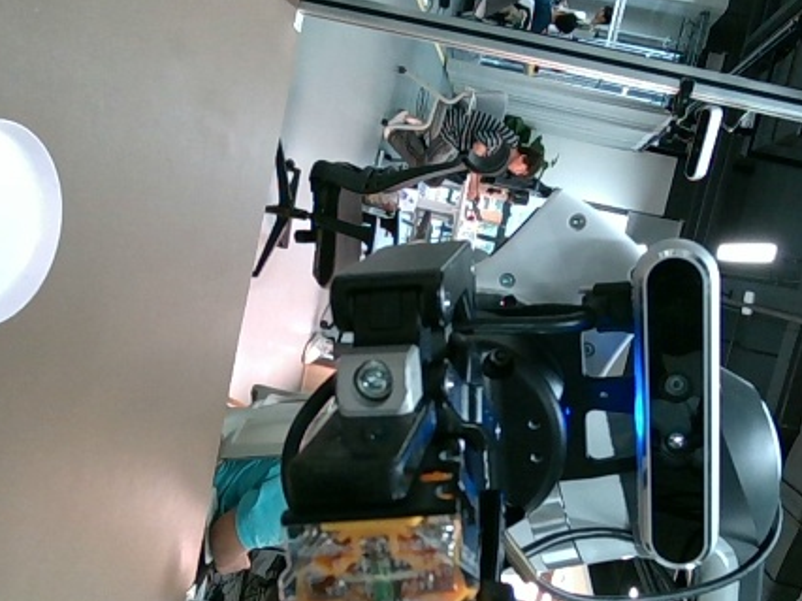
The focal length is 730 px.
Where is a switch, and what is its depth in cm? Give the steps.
Position in the image: (383, 575)
Edge pixels: (278, 581), (464, 569)
Size in pixels = √((464 - 278)² + (581 - 569)²) = 186 px
True size ≈ 3.5 cm
Depth = focal length × true size / size in pixels = 730 × 3.5 / 186 = 13.7 cm
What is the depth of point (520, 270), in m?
0.322
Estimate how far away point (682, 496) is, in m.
0.230
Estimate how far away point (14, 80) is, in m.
0.649
